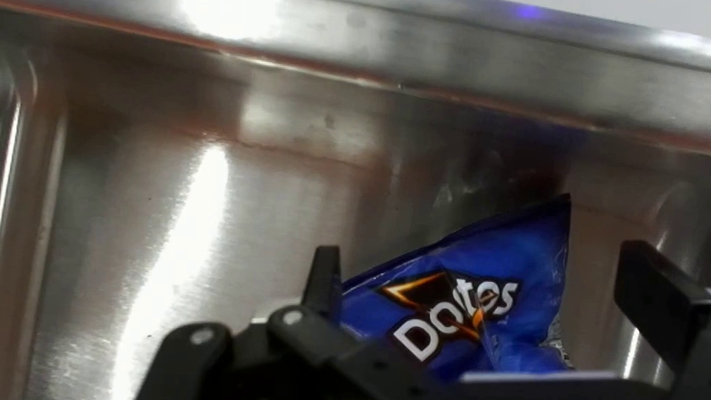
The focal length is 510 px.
the surface at 361,134 to the Dorito pack at 479,291 straight line (centimeters) = 11.1
farther from lens, the Dorito pack at 479,291 or the surface at 433,44 = Dorito pack at 479,291
nearer item, the surface at 23,86 vs the surface at 215,29 = surface at 215,29
distance camera to the surface at 520,158 (centimeters) = 27.1
the surface at 458,282/the surface at 595,289 farther from lens = surface at 595,289
